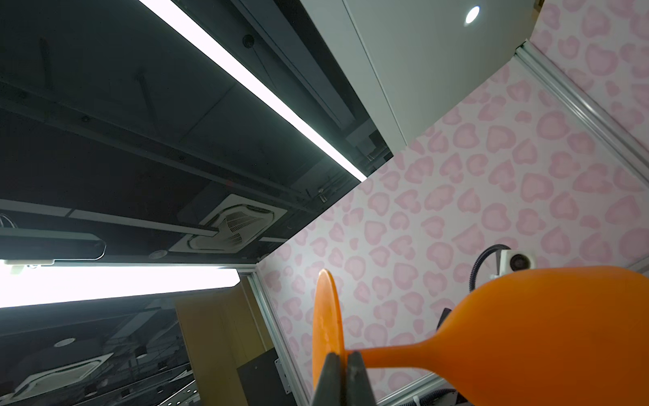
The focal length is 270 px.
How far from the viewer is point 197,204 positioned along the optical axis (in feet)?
9.119

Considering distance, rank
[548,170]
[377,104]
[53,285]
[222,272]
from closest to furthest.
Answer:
1. [53,285]
2. [548,170]
3. [222,272]
4. [377,104]

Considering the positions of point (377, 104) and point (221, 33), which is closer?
point (221, 33)

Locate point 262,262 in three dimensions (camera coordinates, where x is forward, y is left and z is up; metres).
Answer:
(0.988, 0.218, -0.201)

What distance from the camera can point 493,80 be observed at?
0.747m

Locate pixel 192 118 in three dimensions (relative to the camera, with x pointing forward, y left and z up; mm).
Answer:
(2553, 1171, 701)

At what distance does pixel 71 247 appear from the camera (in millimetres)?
433

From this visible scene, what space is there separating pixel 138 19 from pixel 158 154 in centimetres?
81.9

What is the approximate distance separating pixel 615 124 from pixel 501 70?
0.946 feet

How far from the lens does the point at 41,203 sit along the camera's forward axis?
81.72 inches

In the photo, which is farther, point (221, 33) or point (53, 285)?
point (221, 33)

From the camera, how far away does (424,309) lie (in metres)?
0.734

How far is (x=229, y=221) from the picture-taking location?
2915mm

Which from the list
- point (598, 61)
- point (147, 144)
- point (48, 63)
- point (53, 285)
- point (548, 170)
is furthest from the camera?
point (147, 144)

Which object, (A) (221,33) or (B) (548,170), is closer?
(B) (548,170)

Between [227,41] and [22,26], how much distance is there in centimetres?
108.6

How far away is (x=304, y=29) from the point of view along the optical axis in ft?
7.077

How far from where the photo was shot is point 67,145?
1.963 metres

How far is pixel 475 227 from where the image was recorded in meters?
0.711

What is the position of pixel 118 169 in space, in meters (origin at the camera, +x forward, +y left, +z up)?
(2.265, 1.618, 0.244)

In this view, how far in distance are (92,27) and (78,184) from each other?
1070 millimetres

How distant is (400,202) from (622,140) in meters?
0.514

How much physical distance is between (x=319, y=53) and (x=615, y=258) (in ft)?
7.623
